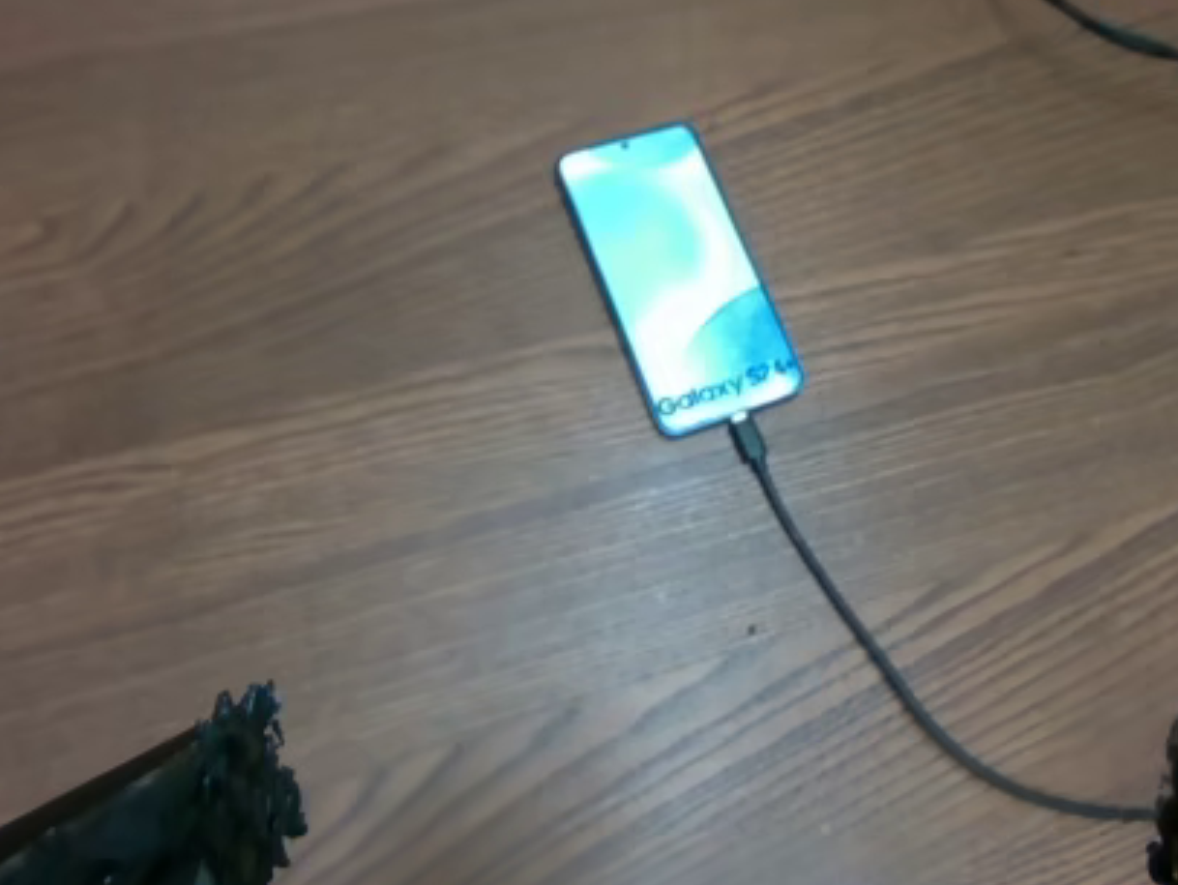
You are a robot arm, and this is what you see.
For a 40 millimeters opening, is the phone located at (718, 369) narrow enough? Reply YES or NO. NO.
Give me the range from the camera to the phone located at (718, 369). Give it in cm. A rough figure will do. Roughly 45 centimeters.
